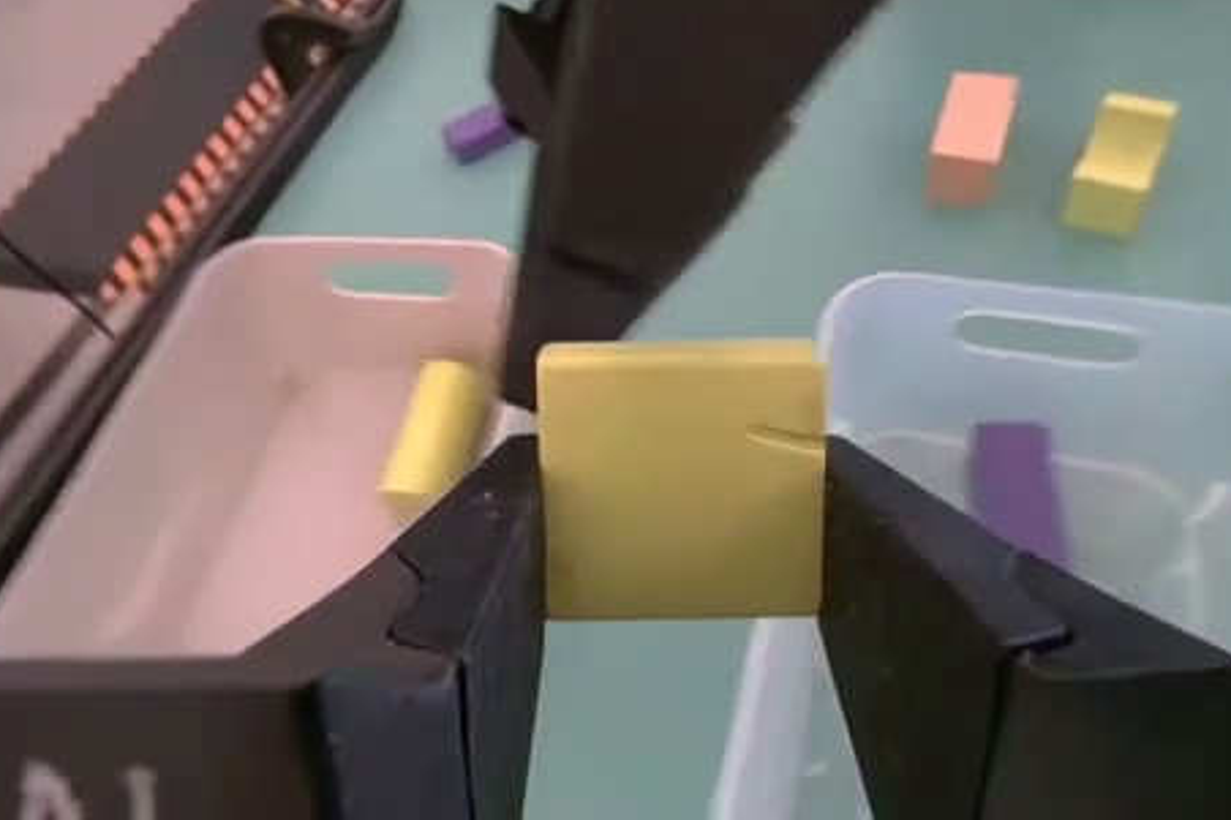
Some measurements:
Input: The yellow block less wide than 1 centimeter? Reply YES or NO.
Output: NO.
